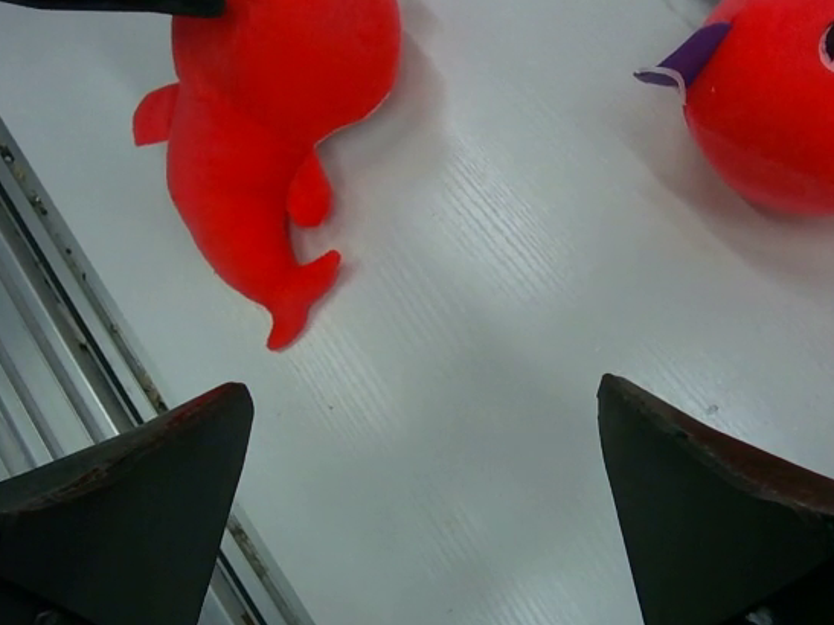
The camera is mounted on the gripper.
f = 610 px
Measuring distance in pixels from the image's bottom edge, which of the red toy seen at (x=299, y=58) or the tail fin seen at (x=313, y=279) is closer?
the tail fin

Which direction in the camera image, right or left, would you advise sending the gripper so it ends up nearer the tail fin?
left

